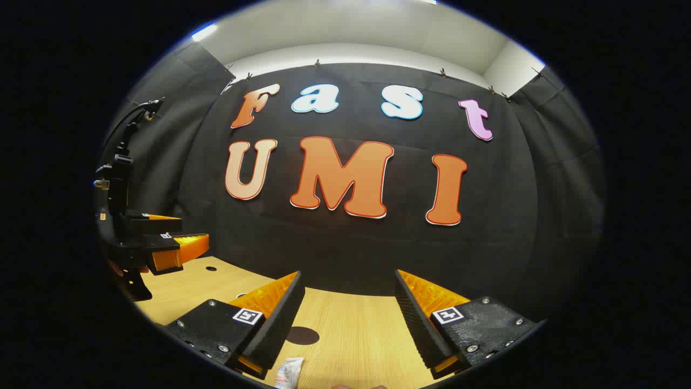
What depth does the camera see the spot at pixel [394, 134] at (cm)? A rough figure will do. Reply in plain English.
=> The camera is 62 centimeters from the spot at pixel [394, 134].
camera to the spot at pixel [239, 196] distance pls
Answer in cm. A rough figure will do. Reply in plain English.
=> Close to 71 centimeters.
Which is the closer of the two, the spot at pixel [250, 262] or the spot at pixel [447, 199]? Reply in plain English.
=> It looks like the spot at pixel [447, 199] is nearer.
please estimate depth for the spot at pixel [465, 192]
Answer in cm. A rough figure will do. Reply in plain English.
=> The spot at pixel [465, 192] sits about 57 centimeters away.
The spot at pixel [487, 168] — depth (cm)? A rough figure will do. Reply in plain English.
=> 56 centimeters, roughly.
